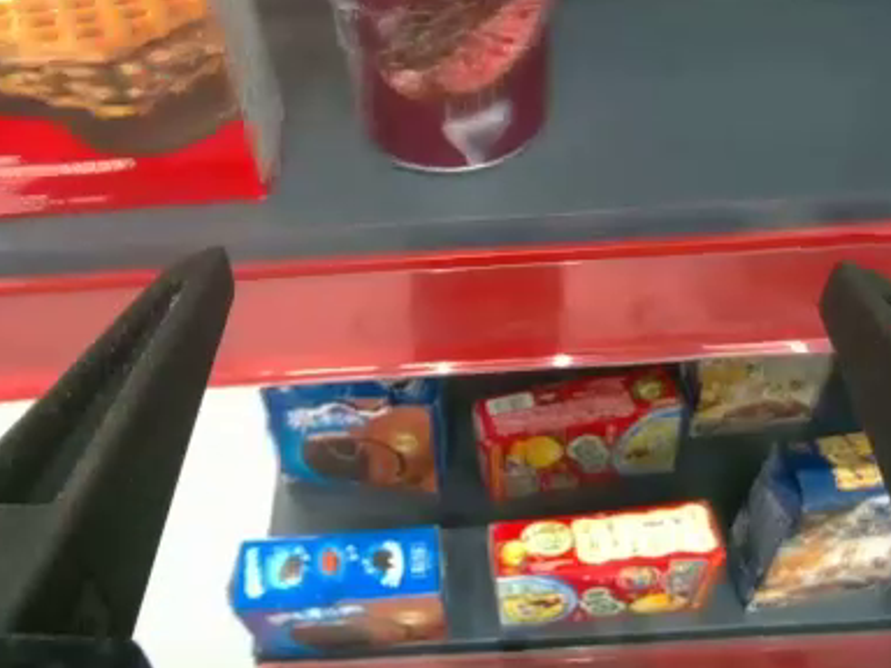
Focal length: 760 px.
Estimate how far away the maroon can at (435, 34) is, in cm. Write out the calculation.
True size ~ 5.8 cm
Endpoints: (339, 34), (548, 34)
Apparent size = 548 - 339 = 209 px
Depth = focal length * true size / apparent size = 760 * 5.8 / 209 = 21.1 cm
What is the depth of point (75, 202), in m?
0.217
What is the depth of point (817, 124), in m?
0.244
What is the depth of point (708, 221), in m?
0.222
